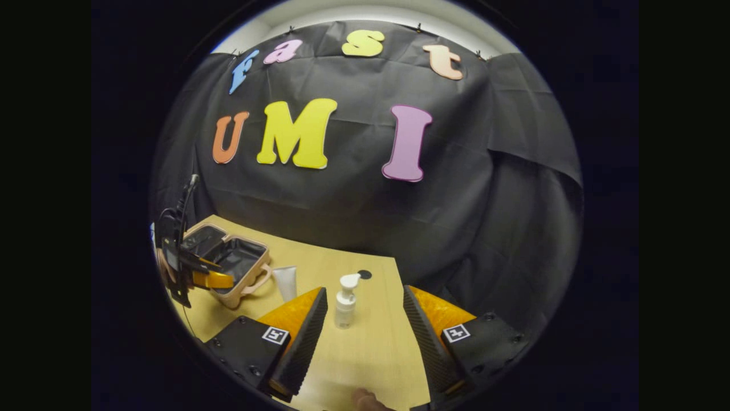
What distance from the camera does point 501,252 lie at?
0.617 metres

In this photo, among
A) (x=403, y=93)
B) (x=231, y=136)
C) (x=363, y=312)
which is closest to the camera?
(x=363, y=312)

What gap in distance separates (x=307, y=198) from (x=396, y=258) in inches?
19.07

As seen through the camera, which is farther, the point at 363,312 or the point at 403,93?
the point at 403,93

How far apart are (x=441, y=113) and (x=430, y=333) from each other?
76.0 cm

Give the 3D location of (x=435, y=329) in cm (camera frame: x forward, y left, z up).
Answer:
(7.2, -3.8, -7.6)

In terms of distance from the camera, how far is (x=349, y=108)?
581 millimetres

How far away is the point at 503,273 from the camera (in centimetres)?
57.8

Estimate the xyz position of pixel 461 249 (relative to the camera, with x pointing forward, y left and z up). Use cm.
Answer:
(78.7, -46.7, -22.7)

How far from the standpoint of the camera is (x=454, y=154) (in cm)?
65.0

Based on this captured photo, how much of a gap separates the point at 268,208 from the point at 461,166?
0.870 m

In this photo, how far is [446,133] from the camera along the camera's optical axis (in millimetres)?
608

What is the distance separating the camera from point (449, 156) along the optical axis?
25.65 inches

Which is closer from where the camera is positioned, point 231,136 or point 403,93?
point 403,93

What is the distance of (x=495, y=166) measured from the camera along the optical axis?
0.679 m

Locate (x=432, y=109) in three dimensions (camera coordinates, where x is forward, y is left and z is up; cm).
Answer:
(57.0, -25.7, 44.4)

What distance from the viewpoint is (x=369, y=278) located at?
611mm

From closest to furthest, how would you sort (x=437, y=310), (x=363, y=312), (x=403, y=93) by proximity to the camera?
1. (x=437, y=310)
2. (x=363, y=312)
3. (x=403, y=93)

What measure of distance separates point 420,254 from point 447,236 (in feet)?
0.521

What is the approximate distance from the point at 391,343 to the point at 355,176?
62.0 cm

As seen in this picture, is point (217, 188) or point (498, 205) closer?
point (498, 205)

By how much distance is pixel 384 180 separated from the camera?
64.9cm

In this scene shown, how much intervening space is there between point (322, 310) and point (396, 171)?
0.588 meters
